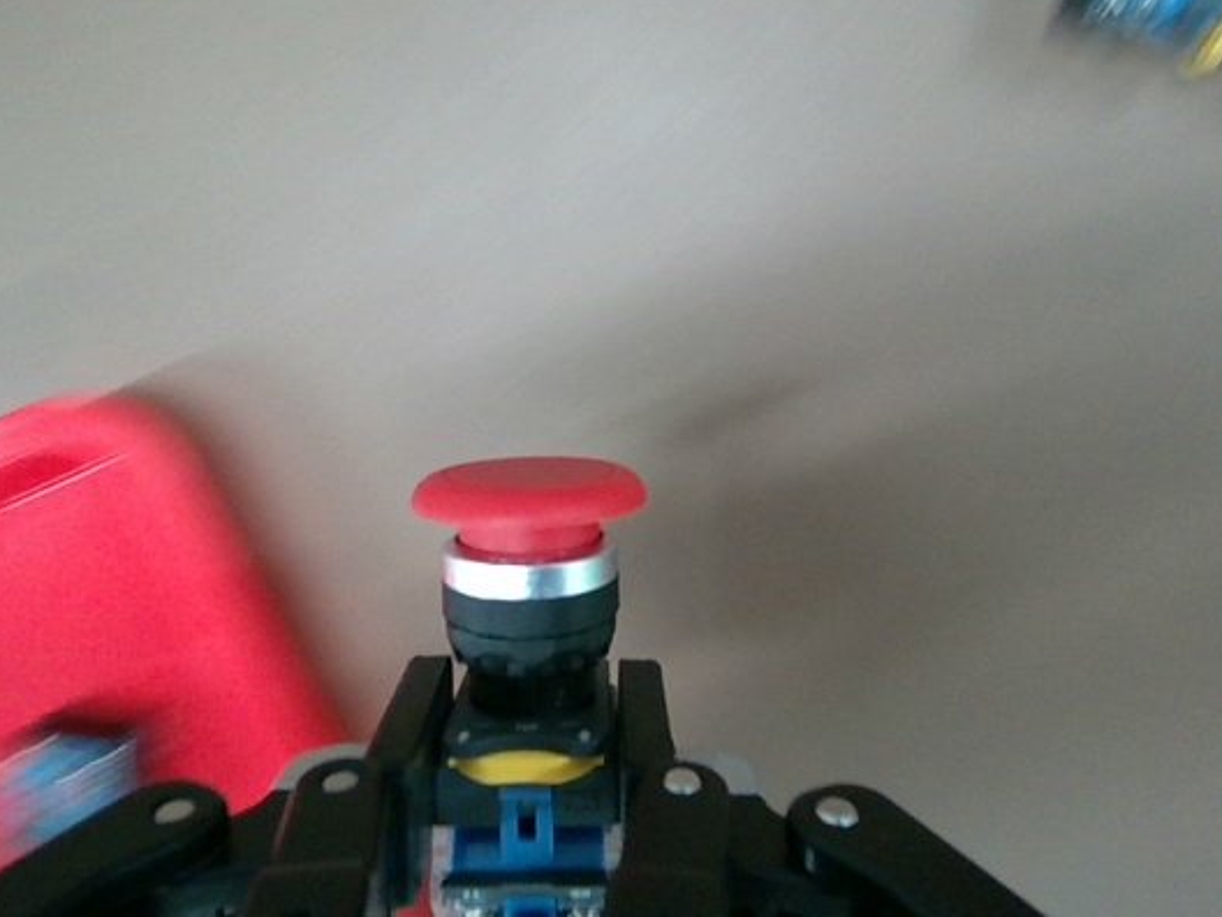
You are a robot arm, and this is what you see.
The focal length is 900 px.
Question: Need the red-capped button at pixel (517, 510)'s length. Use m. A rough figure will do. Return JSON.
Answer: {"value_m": 0.03}

